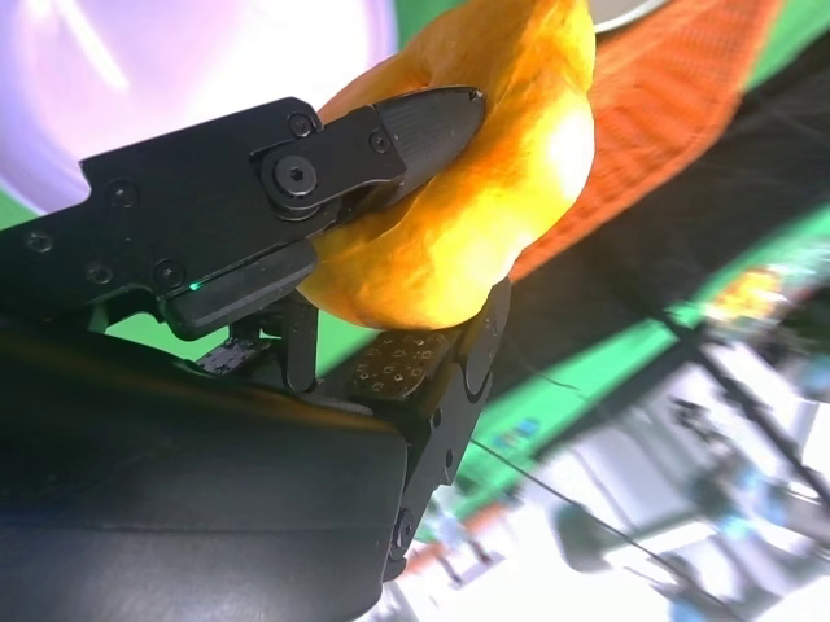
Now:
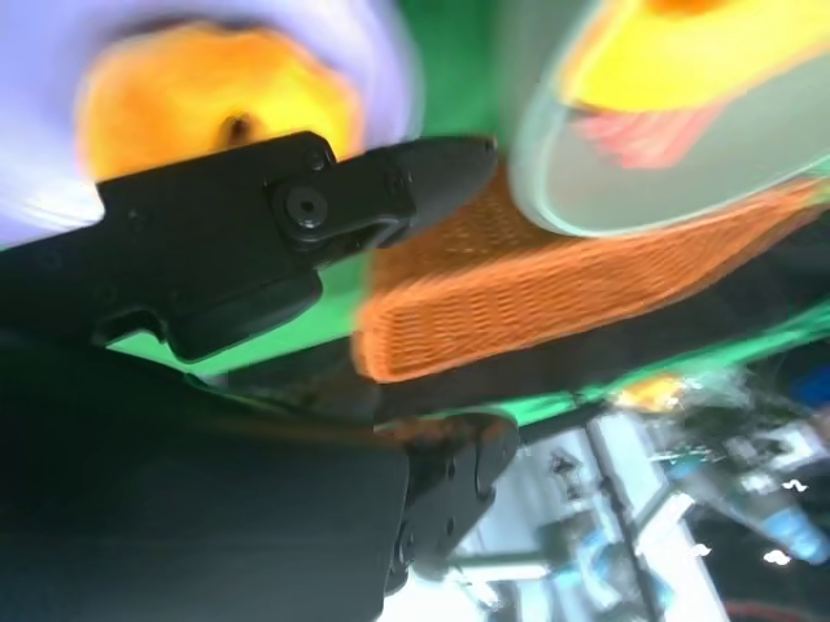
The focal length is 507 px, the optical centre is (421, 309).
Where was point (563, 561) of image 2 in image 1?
[724, 513]
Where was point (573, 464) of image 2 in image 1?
[696, 408]
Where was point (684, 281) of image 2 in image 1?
[707, 119]
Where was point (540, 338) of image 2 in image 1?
[588, 221]
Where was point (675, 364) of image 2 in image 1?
[754, 258]
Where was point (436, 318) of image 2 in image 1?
hidden
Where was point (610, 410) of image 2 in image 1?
[714, 332]
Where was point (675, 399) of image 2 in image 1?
[772, 295]
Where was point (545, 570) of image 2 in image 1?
[709, 528]
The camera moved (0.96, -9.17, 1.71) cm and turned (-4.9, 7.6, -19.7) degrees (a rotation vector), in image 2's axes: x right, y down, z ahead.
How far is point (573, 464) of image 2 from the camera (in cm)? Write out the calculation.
Same point in image 1: (696, 408)
Lens distortion: small
Corrected for the turn = (696, 408) rotated by (4.9, -7.6, 19.7) degrees = (574, 430)
Shift in y = 430 - 464 = -34 px
Pixels from centre = 430 - 309 = 121 px
Depth = (focal length * move down - pixels from centre * move ahead) / shift = (507 * (-9.17) - 121 * 1.71) / (-34) = (-4649.19 - 206.91) / (-34) = -4856.1 / (-34) = 142.8 cm
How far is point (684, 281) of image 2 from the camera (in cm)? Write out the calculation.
Same point in image 1: (707, 119)
Lens distortion: small
Corrected for the turn = (707, 119) rotated by (4.9, -7.6, 19.7) degrees = (682, 177)
Shift in y = 177 - 281 = -104 px
Pixels from centre = 177 - 309 = -132 px
Depth = (focal length * move down - pixels from centre * move ahead) / shift = (507 * (-9.17) - (-132) * 1.71) / (-104) = (-4649.19 - (-225.72)) / (-104) = -4423.47 / (-104) = 42.5 cm
